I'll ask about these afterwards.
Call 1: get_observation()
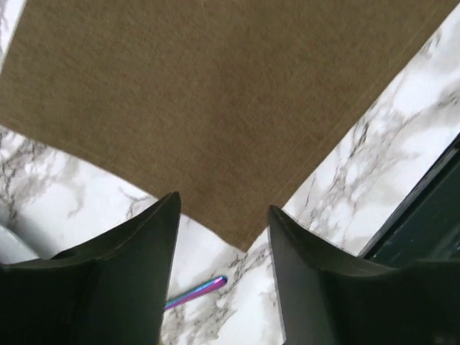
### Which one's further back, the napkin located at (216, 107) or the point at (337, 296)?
the napkin located at (216, 107)

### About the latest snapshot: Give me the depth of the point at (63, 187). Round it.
around 9 inches

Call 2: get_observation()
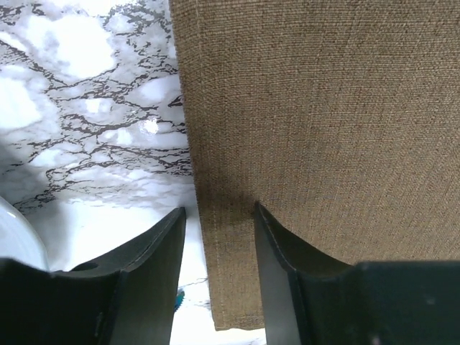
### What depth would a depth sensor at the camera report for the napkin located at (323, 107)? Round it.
around 5 inches

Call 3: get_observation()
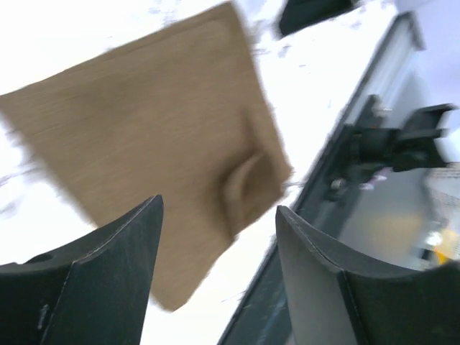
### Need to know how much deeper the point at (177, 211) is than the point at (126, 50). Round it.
around 2 inches

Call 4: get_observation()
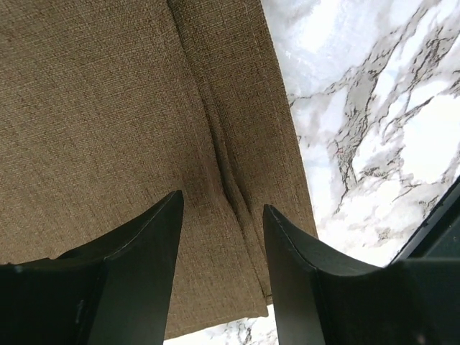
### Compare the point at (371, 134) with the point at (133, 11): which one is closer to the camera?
the point at (133, 11)

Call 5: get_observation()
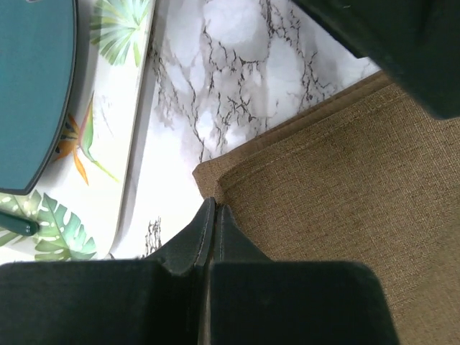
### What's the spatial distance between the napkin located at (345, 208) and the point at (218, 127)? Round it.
around 4 inches

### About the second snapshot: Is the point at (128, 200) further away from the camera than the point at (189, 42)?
yes

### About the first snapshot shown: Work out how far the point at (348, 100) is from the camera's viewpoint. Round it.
around 8 inches

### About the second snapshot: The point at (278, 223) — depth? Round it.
around 4 inches

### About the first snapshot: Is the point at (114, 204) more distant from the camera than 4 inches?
yes

